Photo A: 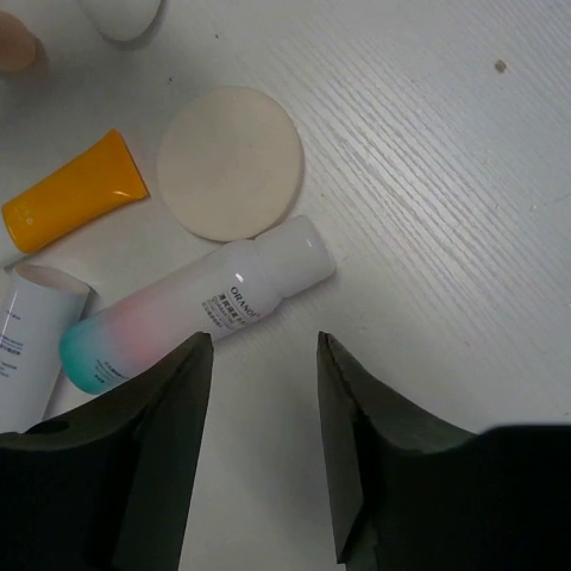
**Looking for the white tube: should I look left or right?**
Left

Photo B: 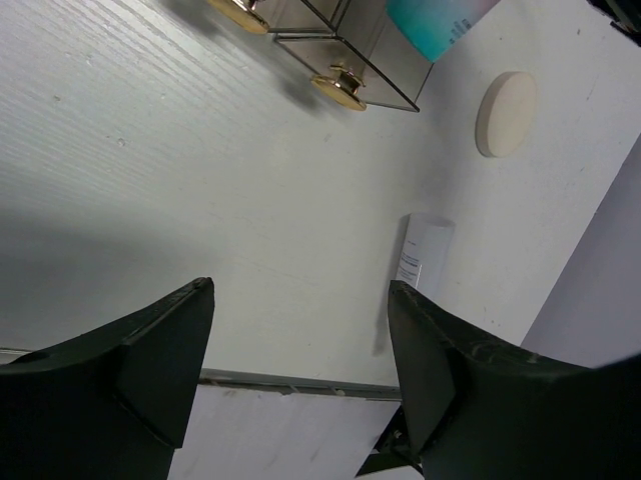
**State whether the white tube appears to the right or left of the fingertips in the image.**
Right

